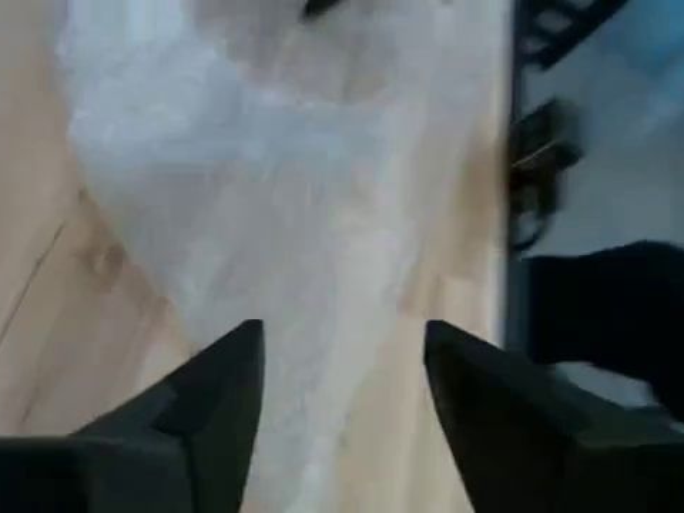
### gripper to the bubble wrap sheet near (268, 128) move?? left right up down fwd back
1 inch left, then 1 inch up, then 8 inches forward

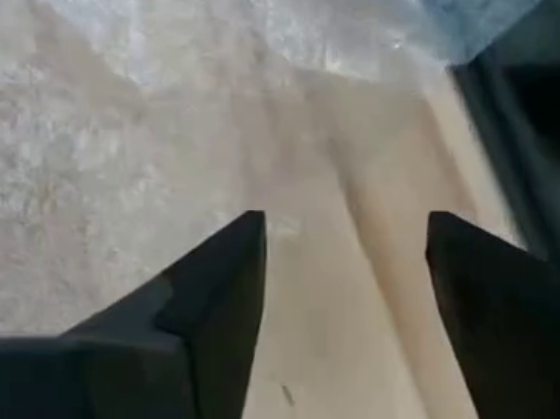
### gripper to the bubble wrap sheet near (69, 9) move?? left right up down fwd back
4 inches left, then 2 inches up, then 4 inches forward

